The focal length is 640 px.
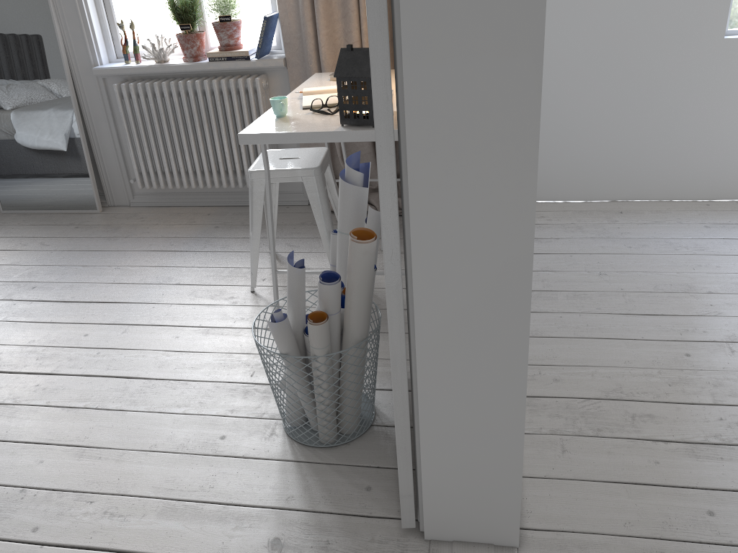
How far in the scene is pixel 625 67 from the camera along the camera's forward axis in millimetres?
3099

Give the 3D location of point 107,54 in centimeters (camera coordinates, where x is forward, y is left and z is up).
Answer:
(357, 146, 123)

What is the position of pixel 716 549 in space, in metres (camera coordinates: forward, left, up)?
(1.48, -0.81, -0.64)

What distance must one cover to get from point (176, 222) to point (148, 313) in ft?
3.36

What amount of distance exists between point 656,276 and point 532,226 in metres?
1.74

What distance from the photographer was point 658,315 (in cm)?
239

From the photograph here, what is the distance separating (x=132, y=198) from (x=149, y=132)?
0.52 meters

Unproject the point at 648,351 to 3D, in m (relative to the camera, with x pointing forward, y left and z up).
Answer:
(2.19, -0.96, -0.26)

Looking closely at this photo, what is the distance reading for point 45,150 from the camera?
12.2ft

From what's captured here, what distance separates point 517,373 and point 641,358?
3.48 ft

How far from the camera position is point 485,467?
1.43 meters

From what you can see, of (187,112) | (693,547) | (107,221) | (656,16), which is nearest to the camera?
(693,547)

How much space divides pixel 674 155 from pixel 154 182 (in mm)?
2819

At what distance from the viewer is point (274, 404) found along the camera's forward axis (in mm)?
2076

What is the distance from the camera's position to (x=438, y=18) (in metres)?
1.01

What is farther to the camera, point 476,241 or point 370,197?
point 370,197

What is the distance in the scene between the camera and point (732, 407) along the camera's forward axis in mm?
1904

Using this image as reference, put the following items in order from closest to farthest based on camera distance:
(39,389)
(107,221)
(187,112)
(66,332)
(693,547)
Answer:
(693,547) → (39,389) → (66,332) → (187,112) → (107,221)

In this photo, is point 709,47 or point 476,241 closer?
point 476,241

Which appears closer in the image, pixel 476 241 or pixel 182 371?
pixel 476 241

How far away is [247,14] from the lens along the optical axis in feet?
11.1

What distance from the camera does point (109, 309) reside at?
8.94 ft

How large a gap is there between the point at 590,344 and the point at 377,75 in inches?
59.7
